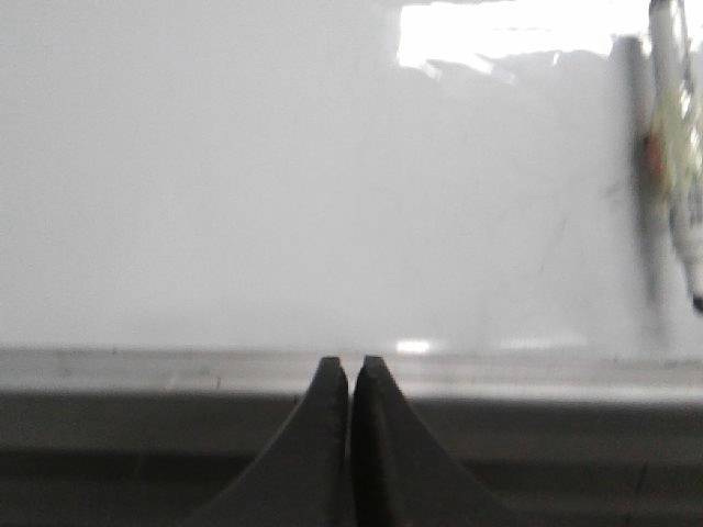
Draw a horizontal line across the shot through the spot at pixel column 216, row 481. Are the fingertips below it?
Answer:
No
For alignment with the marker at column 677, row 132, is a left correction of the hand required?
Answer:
No
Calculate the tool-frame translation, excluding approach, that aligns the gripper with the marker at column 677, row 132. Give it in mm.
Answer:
143 mm right; 33 mm up
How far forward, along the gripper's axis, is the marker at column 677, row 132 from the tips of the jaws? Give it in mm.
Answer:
139 mm
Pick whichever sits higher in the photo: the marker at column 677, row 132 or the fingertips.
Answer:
The marker at column 677, row 132
